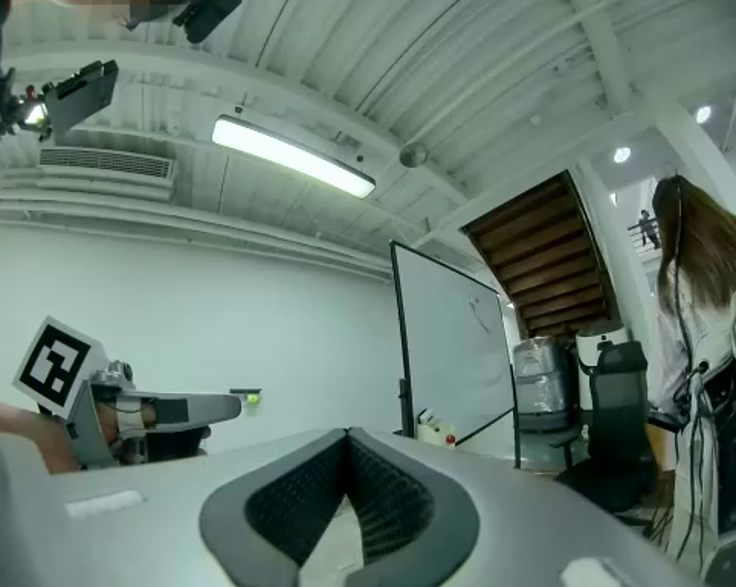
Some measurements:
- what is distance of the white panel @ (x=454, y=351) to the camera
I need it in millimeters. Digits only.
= 1092
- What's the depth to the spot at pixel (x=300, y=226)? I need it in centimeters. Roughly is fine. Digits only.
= 273
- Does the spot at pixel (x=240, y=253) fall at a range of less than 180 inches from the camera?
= yes
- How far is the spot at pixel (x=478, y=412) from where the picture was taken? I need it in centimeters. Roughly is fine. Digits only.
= 109
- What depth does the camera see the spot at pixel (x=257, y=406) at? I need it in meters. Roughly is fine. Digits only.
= 1.95
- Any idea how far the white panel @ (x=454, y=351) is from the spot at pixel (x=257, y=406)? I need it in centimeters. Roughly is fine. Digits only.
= 193
